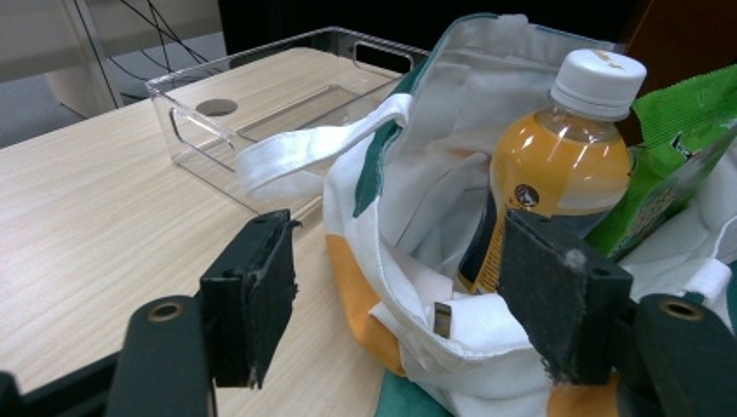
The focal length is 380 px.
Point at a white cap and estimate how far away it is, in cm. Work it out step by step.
Location: (600, 79)
Edge pixels: (560, 70), (635, 95)
Size in the image = √((635 − 560)² + (95 − 70)²) = 79 px
Physical size ≈ 3.0 cm
Depth = focal length × physical size / size in the image = 380 × 3.0 / 79 = 14.4 cm
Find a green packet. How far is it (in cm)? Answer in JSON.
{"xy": [687, 112], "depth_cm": 17.5}
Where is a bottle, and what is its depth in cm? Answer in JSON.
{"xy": [562, 162], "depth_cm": 15.8}
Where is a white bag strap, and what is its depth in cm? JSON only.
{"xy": [272, 160], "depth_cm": 19.6}
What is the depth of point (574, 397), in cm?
18.5
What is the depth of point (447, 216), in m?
0.32
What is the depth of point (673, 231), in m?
0.23
